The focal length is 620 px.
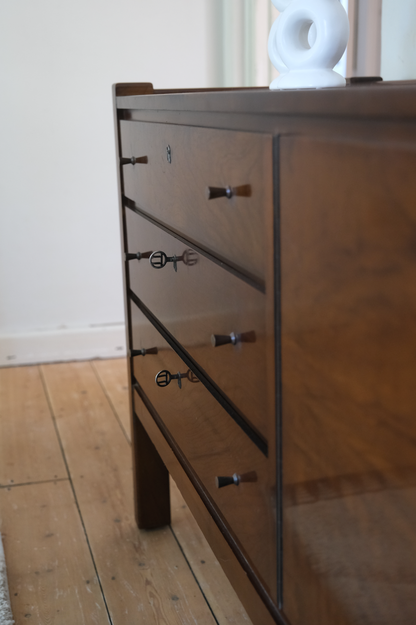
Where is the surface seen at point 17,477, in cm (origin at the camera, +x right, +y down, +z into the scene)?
(-52, 45, 170)

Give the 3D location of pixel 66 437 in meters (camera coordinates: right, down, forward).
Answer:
(-0.44, 0.39, 1.94)

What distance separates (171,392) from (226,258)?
0.38 m

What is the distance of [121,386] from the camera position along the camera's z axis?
7.66 feet

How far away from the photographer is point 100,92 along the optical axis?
2.42m

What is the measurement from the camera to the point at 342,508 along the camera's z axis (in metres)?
0.54

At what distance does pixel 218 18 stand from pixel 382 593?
7.80 feet

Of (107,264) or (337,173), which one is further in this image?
(107,264)

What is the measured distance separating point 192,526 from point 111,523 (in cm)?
19

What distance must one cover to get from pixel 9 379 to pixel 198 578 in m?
1.38

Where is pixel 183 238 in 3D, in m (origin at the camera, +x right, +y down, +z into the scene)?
(-0.04, -0.11, 0.92)

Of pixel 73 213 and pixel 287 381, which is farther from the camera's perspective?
pixel 73 213

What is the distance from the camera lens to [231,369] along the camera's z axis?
76cm

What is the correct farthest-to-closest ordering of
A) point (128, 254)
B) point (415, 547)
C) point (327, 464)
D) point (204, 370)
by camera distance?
point (128, 254) > point (204, 370) > point (327, 464) > point (415, 547)

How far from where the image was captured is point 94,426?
6.58ft

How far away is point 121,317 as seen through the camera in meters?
2.64

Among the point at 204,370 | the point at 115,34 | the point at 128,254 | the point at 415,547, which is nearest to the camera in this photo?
the point at 415,547

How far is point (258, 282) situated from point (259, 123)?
16 cm

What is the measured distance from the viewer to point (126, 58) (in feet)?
7.93

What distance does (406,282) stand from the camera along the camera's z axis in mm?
417

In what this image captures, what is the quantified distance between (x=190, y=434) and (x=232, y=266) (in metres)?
0.35

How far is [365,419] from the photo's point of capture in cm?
49

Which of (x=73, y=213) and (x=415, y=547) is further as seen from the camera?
(x=73, y=213)
